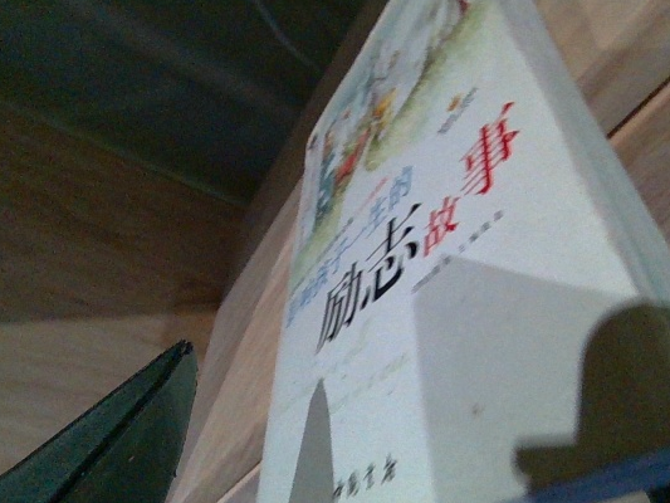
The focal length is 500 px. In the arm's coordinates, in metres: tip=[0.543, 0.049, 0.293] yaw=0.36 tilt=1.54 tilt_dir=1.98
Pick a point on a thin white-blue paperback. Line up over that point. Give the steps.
Thin white-blue paperback: at (456, 229)
Going straight down, the gripper lands at: (415, 367)
Error right in the picture ~ 0.023 m
Error up in the picture ~ 0.019 m
Picture right, in the arm's axes = (cos(yaw), sin(yaw)) = (cos(0.36), sin(0.36)) = (0.936, 0.352)
Picture up, in the arm's axes = (-sin(yaw), cos(yaw)) = (-0.352, 0.936)
Move = error right * picture right + error up * picture up = 0.023 * (0.936, 0.352) + 0.019 * (-0.352, 0.936) = (0.015, 0.026) m
New position = tip + move = (0.543, 0.049) + (0.015, 0.026) = (0.558, 0.075) m
Distance to move = sqrt(0.015**2 + 0.026**2) = 0.030 m
Lined up already (within 0.02 m)? 0.030 >= 0.02, so no
